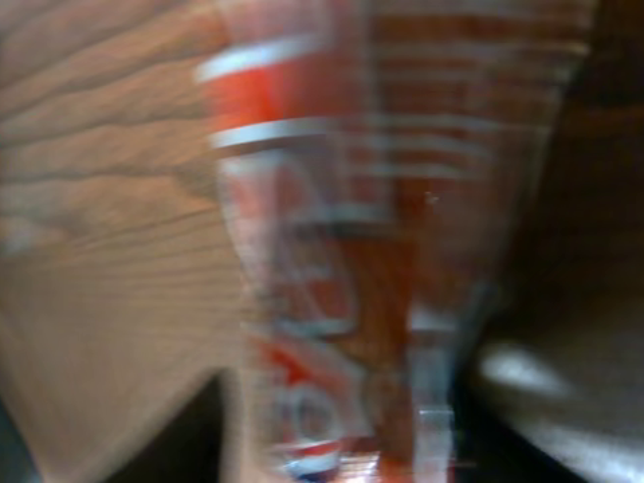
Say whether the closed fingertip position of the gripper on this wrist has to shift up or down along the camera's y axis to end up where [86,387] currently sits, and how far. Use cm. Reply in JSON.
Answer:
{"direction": "down", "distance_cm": 3.8}

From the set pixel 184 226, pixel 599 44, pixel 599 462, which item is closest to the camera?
pixel 599 44

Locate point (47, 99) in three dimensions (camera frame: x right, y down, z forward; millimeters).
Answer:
(-89, -46, 141)

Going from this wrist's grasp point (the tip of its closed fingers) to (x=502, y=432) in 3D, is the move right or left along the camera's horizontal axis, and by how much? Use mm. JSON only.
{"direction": "right", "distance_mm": 27}

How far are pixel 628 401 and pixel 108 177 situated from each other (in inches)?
5.73

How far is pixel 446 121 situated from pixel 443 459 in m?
0.062

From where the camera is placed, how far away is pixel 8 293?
9.01 inches

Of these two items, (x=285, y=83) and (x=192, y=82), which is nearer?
(x=285, y=83)

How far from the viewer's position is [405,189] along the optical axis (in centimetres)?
7.4

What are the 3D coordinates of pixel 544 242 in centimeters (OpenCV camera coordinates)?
(3.8, 0.0, 7.3)

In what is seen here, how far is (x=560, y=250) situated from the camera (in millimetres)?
73

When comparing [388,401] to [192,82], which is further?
[192,82]

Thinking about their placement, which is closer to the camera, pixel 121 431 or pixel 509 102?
pixel 509 102

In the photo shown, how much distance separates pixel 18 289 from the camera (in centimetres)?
21.8

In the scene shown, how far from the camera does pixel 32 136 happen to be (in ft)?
0.507

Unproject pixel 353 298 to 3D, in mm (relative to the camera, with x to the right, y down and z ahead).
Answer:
(5, 10, 75)

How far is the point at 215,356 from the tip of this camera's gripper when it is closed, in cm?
5.8

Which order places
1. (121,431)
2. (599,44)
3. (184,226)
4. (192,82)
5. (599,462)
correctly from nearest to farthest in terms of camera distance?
1. (599,44)
2. (599,462)
3. (192,82)
4. (184,226)
5. (121,431)

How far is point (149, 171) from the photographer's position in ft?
0.409

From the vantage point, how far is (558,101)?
0.064m

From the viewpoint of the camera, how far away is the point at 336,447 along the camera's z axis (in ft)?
0.254

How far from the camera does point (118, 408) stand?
20.3 centimetres

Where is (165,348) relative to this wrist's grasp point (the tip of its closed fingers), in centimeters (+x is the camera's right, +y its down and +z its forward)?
(-5.6, 0.4, 6.2)

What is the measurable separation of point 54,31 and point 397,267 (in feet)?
0.404

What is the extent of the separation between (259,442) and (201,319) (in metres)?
0.047

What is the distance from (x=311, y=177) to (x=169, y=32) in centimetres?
5.8
